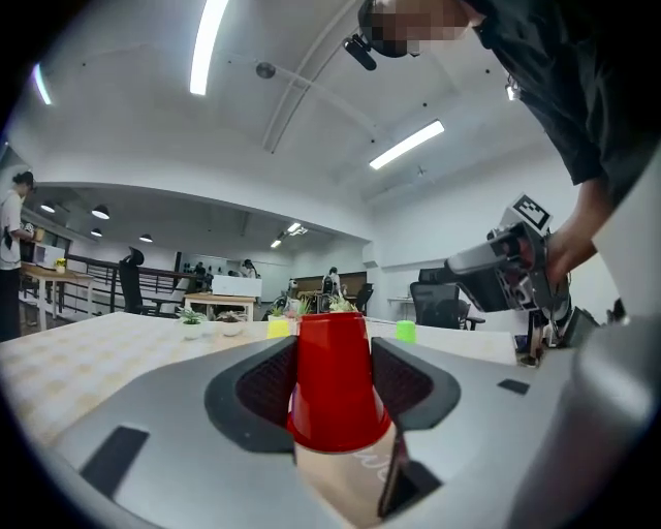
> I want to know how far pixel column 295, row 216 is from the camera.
273 cm
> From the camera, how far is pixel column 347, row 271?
491 cm
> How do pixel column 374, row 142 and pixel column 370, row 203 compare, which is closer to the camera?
Pixel column 374, row 142
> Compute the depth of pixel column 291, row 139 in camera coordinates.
236 cm
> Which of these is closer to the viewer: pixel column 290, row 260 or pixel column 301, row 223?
Pixel column 301, row 223
